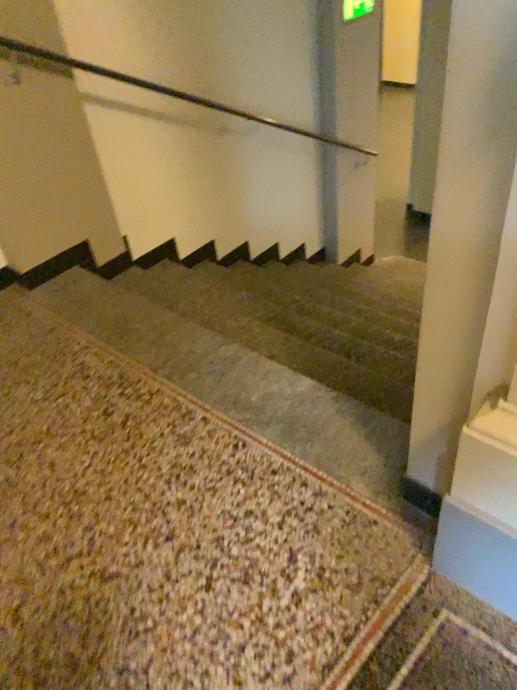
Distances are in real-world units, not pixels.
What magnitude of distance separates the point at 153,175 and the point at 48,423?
1.65 metres

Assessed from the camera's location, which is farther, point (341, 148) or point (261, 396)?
point (341, 148)

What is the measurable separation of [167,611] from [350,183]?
12.0ft

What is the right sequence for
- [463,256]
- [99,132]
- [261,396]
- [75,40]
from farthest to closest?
[99,132] → [75,40] → [261,396] → [463,256]

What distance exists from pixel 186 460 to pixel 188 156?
2.08 metres

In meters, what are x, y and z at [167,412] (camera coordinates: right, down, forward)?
(-0.30, 0.25, 1.91)

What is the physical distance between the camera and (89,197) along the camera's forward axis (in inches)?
105

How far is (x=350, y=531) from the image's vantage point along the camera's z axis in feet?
4.88

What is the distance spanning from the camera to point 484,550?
1188mm

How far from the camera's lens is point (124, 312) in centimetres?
239

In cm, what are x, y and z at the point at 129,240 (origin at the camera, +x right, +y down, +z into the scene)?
(-70, -54, 313)

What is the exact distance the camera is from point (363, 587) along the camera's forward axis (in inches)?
53.8

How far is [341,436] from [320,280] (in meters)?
2.25

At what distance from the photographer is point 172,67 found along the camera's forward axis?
9.62 feet

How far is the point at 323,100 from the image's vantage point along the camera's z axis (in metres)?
3.94

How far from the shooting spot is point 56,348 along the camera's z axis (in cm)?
225

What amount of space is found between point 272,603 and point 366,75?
3.65m

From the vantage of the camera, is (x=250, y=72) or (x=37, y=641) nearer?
(x=37, y=641)

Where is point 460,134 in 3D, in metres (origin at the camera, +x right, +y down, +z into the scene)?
(0.32, -0.32, 0.89)

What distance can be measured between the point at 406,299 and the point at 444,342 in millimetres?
2637

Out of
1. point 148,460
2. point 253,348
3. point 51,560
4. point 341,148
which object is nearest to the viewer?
point 51,560

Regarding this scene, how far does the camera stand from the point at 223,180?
11.6 feet

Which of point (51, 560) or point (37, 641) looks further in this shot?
point (51, 560)
